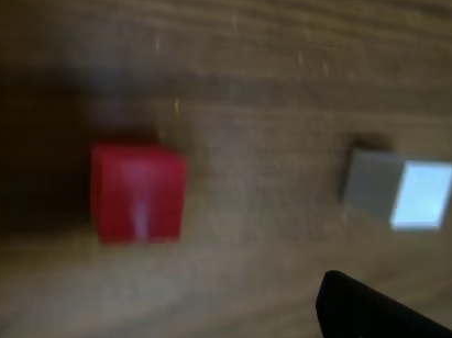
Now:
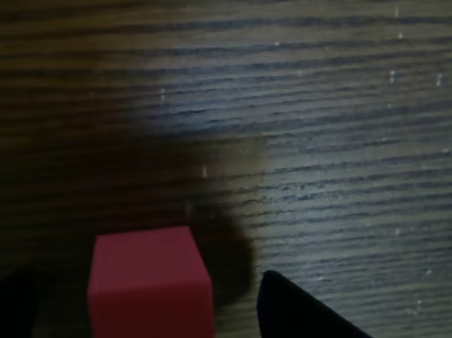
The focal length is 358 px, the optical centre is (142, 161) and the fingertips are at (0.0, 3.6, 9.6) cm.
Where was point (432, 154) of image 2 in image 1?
[319, 116]
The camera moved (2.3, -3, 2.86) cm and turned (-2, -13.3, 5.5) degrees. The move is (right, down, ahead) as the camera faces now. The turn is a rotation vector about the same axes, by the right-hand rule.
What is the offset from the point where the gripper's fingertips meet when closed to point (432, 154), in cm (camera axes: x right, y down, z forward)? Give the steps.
In image 1: (319, 116)
Lens distortion: small
With the camera's turn undone = (319, 116) rotated by (2, 13.3, -5.5) degrees = (433, 71)
Disparity in y = 71 - 154 = -83 px
Pixels from centre = 71 - 161 = -90 px
Depth = (focal length · move down - pixels from centre · move ahead) / disparity = (358 · (-3) - (-90) · 2.86) / (-83) = (-1074 - (-257.4)) / (-83) = -816.6 / (-83) = 9.8 cm
Right of the camera ≈ 8.1 cm
Down from the camera ≈ -0.2 cm
From the fingertips = (right, down, depth) - fingertips = (8.1, -0.2, 9.8) - (0.0, 3.6, 9.6) = (8.1, -3.8, 0.2) cm
Between the fingers? no
